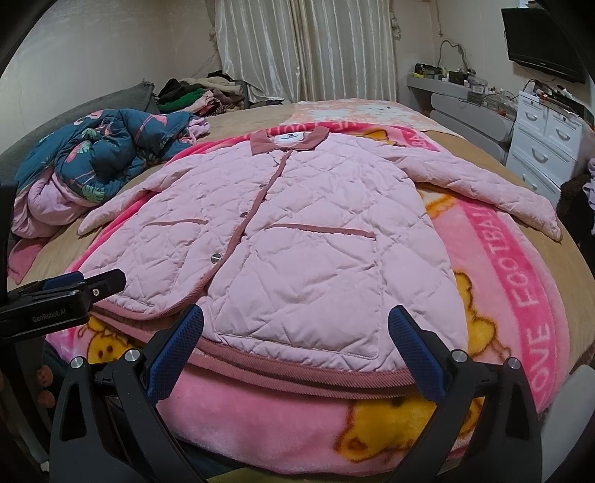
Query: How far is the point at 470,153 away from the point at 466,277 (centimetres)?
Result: About 57.1 centimeters, straight-line.
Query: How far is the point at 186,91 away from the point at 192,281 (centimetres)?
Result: About 222.6 centimeters, straight-line.
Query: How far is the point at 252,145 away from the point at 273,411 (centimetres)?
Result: About 61.4 centimeters, straight-line.
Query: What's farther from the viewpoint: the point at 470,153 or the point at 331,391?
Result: I think the point at 470,153.
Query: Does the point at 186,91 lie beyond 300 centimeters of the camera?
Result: nope
